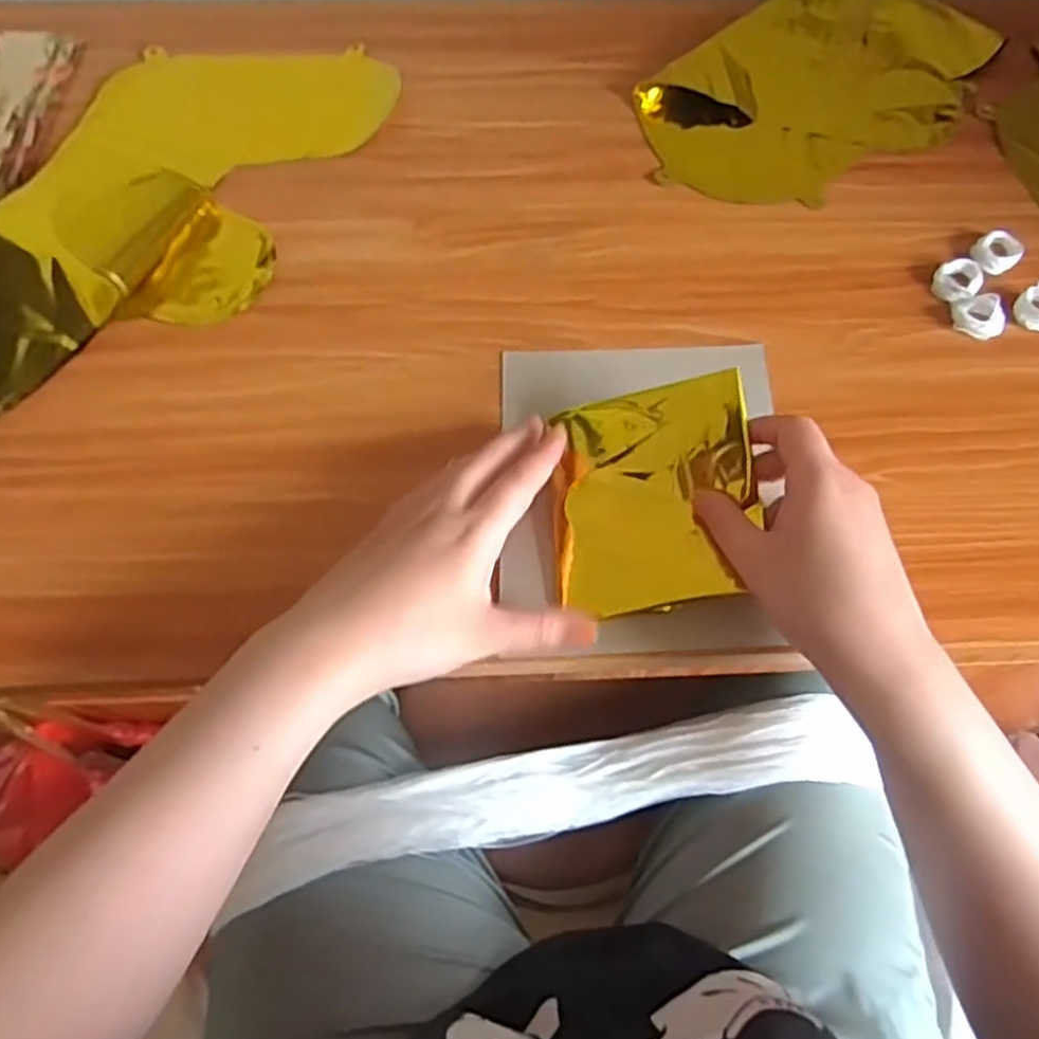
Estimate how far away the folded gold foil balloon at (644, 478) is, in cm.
41.6
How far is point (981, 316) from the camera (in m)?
0.485
